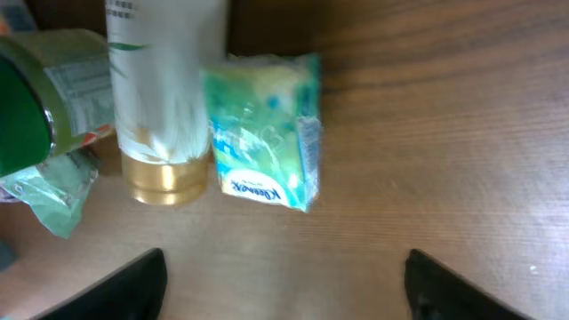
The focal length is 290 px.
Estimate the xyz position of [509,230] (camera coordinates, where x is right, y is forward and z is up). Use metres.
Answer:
(0.109, 0.137, -0.034)

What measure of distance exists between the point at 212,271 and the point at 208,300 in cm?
4.8

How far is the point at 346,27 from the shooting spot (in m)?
0.128

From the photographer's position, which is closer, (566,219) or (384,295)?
(566,219)

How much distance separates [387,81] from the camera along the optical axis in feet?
0.428

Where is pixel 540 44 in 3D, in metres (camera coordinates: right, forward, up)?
(0.094, 0.104, 0.042)

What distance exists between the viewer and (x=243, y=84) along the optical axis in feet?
0.403

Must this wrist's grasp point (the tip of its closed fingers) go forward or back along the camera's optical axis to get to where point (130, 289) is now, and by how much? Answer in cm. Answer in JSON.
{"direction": "back", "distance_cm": 2.2}

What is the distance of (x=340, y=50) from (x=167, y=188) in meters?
0.114

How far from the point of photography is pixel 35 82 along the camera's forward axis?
13.8cm

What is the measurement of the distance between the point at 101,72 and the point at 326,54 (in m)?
0.129

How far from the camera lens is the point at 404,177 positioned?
14.7cm

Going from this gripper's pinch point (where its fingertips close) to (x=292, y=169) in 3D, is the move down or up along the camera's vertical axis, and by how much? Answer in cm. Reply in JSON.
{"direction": "up", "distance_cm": 3.0}

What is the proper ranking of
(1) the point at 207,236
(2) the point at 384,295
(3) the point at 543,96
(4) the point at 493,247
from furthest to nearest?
(1) the point at 207,236 > (2) the point at 384,295 > (4) the point at 493,247 > (3) the point at 543,96

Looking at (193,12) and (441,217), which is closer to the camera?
(193,12)

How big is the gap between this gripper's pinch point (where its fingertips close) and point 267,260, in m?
0.131

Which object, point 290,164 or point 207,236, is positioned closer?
point 290,164

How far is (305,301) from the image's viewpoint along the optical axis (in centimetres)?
22.2

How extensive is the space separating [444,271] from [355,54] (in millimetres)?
96

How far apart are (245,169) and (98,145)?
0.560 ft

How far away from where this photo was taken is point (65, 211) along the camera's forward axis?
217mm

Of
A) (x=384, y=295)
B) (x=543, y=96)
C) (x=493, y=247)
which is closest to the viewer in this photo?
(x=543, y=96)

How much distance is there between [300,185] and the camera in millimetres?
141

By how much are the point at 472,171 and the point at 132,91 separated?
0.160 meters

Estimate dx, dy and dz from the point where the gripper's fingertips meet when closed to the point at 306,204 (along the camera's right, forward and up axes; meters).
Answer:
(0.013, 0.052, 0.012)

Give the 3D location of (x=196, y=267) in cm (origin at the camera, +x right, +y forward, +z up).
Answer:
(-7.8, 26.3, -9.9)

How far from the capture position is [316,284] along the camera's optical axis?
20.8cm
